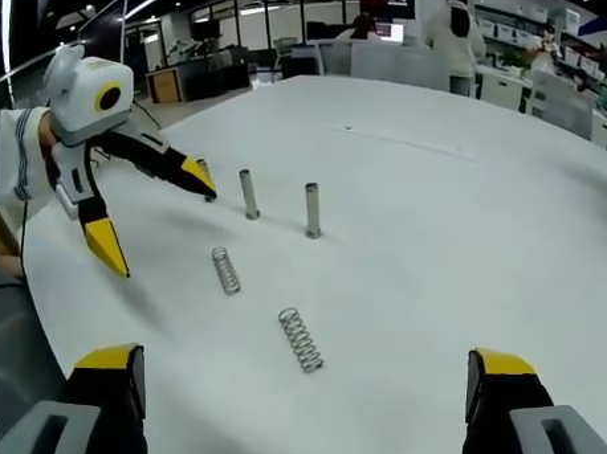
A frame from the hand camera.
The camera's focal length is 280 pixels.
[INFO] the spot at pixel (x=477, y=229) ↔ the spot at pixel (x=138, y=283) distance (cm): 37.9
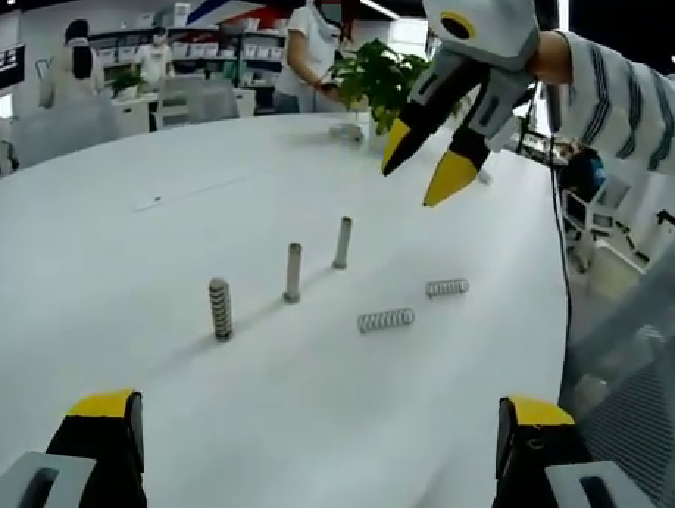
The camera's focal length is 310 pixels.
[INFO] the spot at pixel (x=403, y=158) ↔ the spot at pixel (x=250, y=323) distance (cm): 19.4
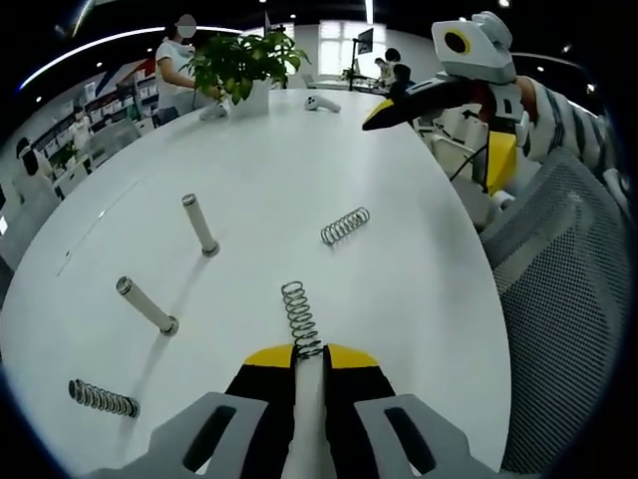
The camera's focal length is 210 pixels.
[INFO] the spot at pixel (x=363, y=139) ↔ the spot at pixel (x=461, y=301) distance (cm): 37.3
